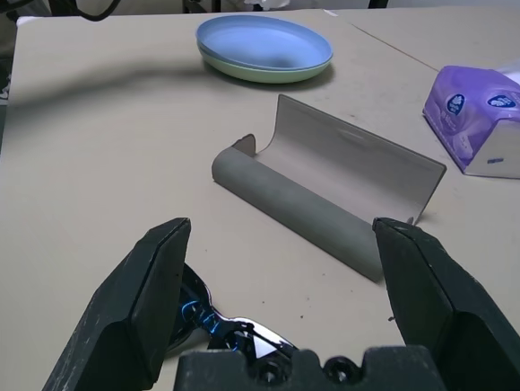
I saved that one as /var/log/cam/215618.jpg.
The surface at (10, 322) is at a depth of 181 millimetres.
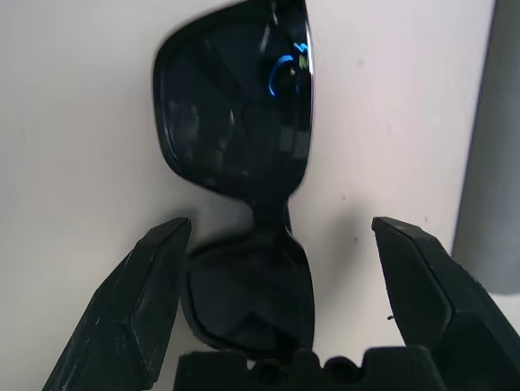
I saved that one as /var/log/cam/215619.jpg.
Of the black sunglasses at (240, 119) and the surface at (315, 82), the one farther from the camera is the surface at (315, 82).
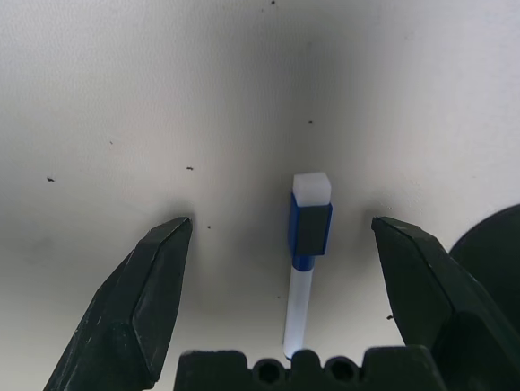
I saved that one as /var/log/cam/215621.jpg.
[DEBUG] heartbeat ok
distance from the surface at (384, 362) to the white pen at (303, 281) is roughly 83 millimetres
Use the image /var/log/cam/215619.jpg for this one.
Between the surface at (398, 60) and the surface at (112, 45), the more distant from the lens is the surface at (398, 60).
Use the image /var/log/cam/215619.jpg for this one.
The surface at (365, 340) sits 184 millimetres from the camera.
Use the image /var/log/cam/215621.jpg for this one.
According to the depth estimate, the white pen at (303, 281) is 145 millimetres from the camera.
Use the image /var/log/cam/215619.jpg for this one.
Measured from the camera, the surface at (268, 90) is 106 millimetres away.
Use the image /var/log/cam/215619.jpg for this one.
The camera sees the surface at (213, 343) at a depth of 149 millimetres.
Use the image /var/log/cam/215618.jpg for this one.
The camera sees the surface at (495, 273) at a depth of 254 millimetres.
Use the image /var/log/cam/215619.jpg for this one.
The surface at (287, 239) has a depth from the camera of 127 millimetres.
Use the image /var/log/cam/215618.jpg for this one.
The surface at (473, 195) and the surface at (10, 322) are 362 millimetres apart.
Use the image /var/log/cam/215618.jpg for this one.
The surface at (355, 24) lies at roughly 716 millimetres from the camera.
